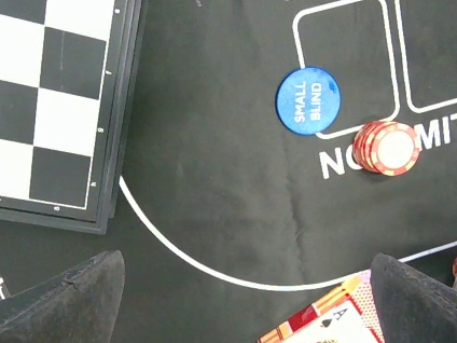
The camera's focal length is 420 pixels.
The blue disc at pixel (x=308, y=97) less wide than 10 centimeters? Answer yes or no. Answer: yes
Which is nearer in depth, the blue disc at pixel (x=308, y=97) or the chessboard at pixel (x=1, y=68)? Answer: the chessboard
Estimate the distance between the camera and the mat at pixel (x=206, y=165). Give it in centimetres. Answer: ~32.1 centimeters
